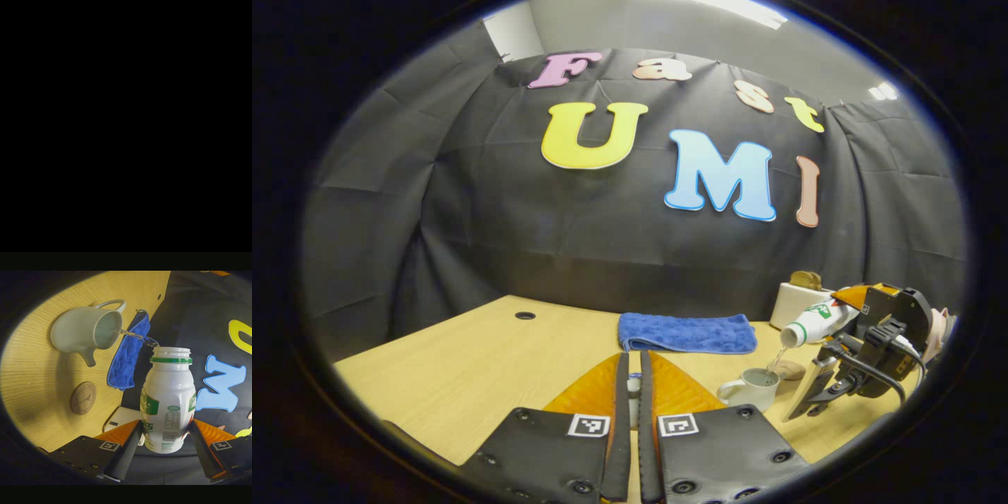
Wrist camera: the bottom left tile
[request] What's the depth to the spot at [163, 317]?
[reply] 17.7 in
[request] Camera distance of the spot at [132, 403]?
[reply] 20.8 in
[request] How far is the spot at [167, 464] from me, looking through this camera?
[reply] 17.3 in
[request] What's the length of the vector from the spot at [194, 356] to the spot at [132, 403]?
[reply] 16.3 in
[request] which of the spot at [194, 356] and the spot at [168, 368] does the camera see from farther away
[reply] The spot at [194, 356]
[request] I'd like the distance from the camera to the spot at [157, 410].
[reply] 3.7 in
[request] How far does the spot at [234, 360] lie from the point of view of this shot?
[reply] 12.9 in
[request] If I drew a straight line from the spot at [167, 464] to the spot at [168, 368], how long would it be?
[reply] 31.3 in
